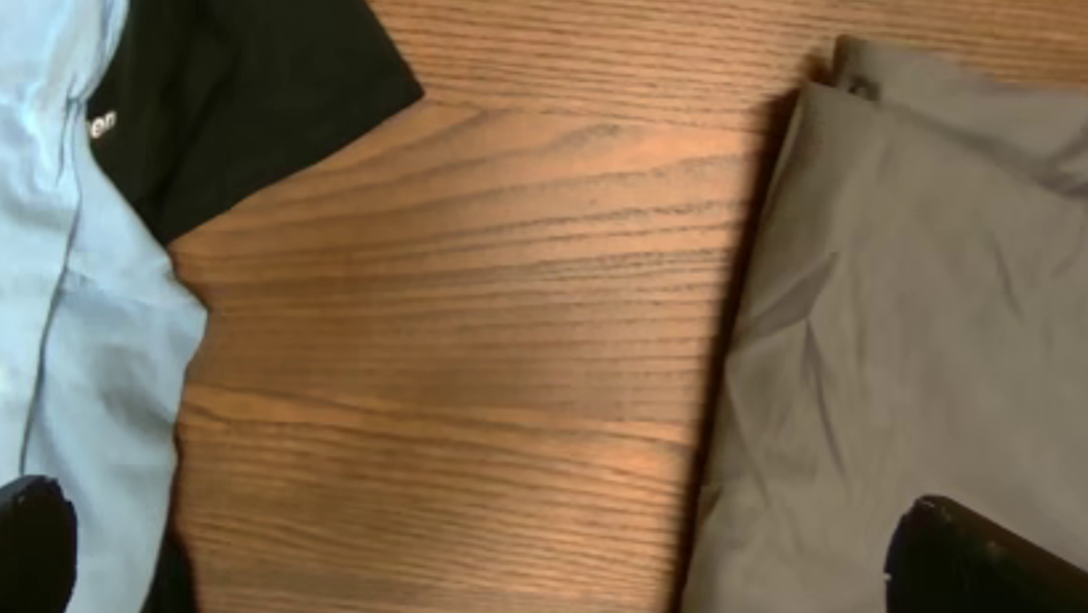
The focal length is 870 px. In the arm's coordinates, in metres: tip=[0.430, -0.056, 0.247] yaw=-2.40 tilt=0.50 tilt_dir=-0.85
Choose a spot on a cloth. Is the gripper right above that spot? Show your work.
Cloth: pixel (1036, 338)
Where the gripper would land: (477, 334)
Offset right in the picture ≈ 0.215 m
Offset up in the picture ≈ 0.002 m
Picture right, in the arm's axes = (cos(yaw), sin(yaw)) = (cos(-2.40), sin(-2.40)) = (-0.737, -0.675)
Picture up, in the arm's axes = (-sin(yaw), cos(yaw)) = (0.675, -0.737)
Move = offset right * picture right + offset up * picture up = 0.215 * (-0.737, -0.675) + 0.002 * (0.675, -0.737) = (-0.157, -0.147) m
New position = tip + move = (0.430, -0.056) + (-0.157, -0.147) = (0.273, -0.203) m
Distance to move = sqrt((-0.157)^2 + (-0.147)^2) = 0.215 m
Lined up (within 0.02 m)? 0.215 >= 0.02, so no
